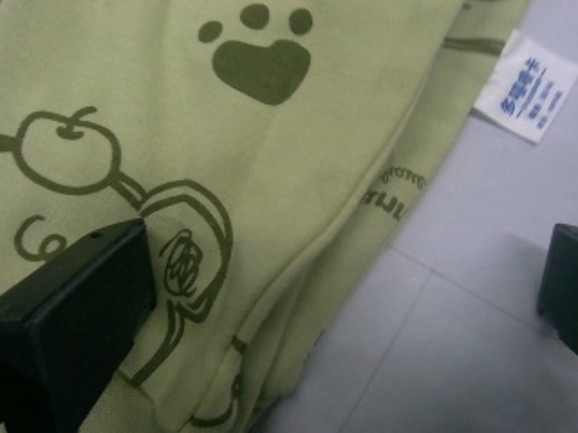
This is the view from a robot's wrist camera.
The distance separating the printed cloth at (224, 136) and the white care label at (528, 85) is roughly 0.084 m.
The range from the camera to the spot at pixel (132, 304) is 0.073 m.
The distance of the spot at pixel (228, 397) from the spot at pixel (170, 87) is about 0.072 m.
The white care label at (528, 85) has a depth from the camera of 0.104 m.
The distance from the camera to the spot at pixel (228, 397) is 0.081 m.
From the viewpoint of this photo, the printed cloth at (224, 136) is 0.092 m away.
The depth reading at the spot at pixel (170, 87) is 0.096 m.
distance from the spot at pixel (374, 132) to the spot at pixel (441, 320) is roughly 0.051 m
